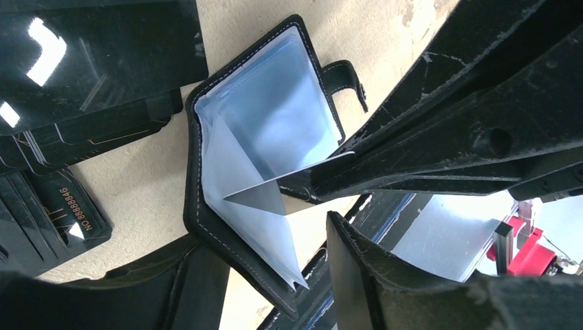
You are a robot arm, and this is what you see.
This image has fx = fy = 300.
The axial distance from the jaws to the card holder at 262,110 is 6.1 cm.
